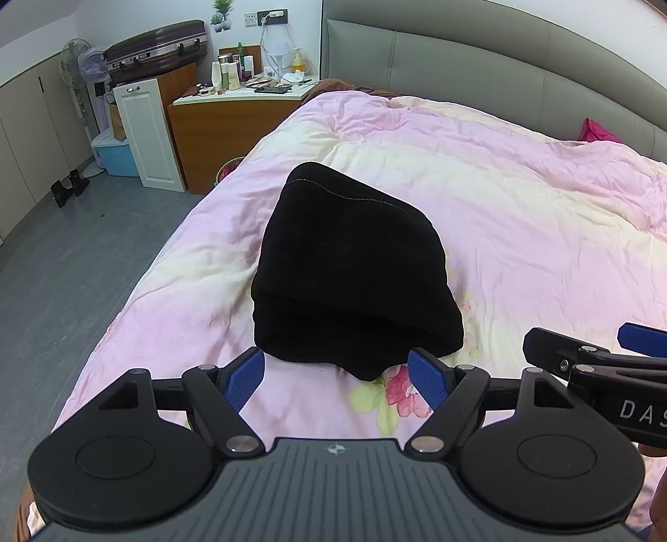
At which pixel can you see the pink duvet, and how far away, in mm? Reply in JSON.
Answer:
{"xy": [524, 214], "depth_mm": 609}

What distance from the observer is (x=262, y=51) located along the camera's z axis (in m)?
1.382

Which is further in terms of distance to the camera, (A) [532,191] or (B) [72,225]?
(B) [72,225]

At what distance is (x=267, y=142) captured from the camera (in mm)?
748

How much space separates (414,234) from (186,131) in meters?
1.512

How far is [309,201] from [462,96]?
40.88 inches

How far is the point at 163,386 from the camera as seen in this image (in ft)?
0.277

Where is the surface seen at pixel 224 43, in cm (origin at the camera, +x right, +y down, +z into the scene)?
(-64.2, -134.3, 140.1)

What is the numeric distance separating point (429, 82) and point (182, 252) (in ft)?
3.743

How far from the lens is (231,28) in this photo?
4.356 feet

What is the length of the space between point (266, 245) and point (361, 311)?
0.152 metres

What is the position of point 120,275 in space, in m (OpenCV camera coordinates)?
(-1.114, 0.021, 1.364)

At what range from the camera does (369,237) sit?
43.1 cm

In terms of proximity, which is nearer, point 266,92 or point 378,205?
point 378,205

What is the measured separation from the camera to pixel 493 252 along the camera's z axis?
53.2 cm

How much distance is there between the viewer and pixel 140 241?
1533mm

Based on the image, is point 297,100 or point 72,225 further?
point 72,225

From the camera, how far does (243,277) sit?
488mm
